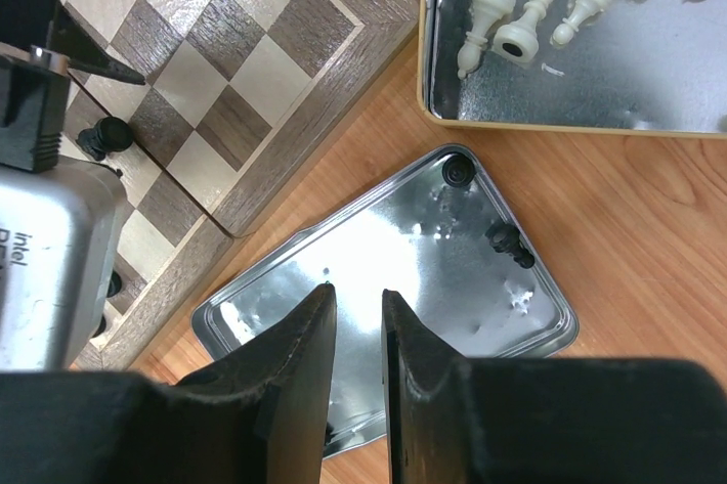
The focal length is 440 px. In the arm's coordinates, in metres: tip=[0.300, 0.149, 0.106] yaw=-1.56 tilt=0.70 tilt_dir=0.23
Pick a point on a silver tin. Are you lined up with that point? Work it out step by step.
Silver tin: pixel (401, 243)
Spot straight below the gripper: (395, 244)
Gap right in the image: about 0.003 m
Gap up in the image: about 0.001 m
Image right, in the arm's axes = (cos(yaw), sin(yaw)) = (cos(-1.56), sin(-1.56)) = (0.011, -1.000)
Image up, in the arm's axes = (-sin(yaw), cos(yaw)) = (1.000, 0.011)
Move = gap right * image right + gap up * image up = 0.003 * (0.011, -1.000) + 0.001 * (1.000, 0.011) = (0.001, -0.003) m
Target = tip + move = (0.300, 0.149) + (0.001, -0.003) = (0.301, 0.146) m
Length of the move = sqrt(0.001^2 + (-0.003)^2) = 0.003 m
Lined up (within 0.02 m)? 0.003 < 0.02, so yes
